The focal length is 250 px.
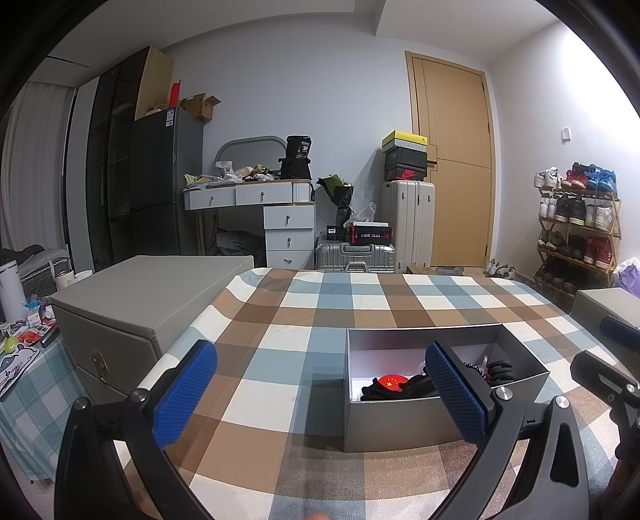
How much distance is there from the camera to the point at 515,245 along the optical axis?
1750 mm

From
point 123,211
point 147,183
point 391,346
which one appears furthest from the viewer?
point 123,211

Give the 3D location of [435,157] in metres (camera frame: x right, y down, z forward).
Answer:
(1.027, -1.039, 1.873)

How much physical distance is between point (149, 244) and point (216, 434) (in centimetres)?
201.6

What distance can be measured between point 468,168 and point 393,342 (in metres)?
2.364

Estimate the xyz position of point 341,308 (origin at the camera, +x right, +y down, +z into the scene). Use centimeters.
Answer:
(3.6, 6.0, 41.6)

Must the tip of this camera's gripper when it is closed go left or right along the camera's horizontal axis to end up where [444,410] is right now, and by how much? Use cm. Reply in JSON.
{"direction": "right", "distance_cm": 8.8}

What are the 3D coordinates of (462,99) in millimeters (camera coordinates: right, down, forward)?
(1381, -1695, 1651)

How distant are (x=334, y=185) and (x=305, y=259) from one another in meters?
0.592

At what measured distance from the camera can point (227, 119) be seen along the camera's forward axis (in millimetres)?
1787

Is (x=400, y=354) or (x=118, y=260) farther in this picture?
(x=118, y=260)

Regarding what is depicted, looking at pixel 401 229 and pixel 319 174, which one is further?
pixel 319 174

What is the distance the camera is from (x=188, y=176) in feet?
5.358

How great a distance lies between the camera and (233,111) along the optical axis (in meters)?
1.766

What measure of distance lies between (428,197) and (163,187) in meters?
1.922

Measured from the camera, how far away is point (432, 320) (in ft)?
1.199

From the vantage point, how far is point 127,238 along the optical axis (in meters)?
1.687

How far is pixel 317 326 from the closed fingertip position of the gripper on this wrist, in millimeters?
234

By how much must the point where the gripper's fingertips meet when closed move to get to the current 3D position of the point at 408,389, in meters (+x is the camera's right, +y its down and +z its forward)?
(0.076, 0.066, 0.058)

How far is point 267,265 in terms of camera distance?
1.735 metres

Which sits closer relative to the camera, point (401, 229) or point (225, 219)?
point (401, 229)

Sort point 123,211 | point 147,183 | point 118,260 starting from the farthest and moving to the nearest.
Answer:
point 118,260 > point 123,211 > point 147,183

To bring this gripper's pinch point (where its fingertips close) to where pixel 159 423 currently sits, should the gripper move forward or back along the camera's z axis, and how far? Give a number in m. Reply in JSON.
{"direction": "back", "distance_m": 0.078}

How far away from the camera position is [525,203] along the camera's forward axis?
154.7 centimetres

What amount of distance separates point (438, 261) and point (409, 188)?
0.983 m

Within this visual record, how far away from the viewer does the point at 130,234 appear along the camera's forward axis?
167.7 centimetres

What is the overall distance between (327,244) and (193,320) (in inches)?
46.37
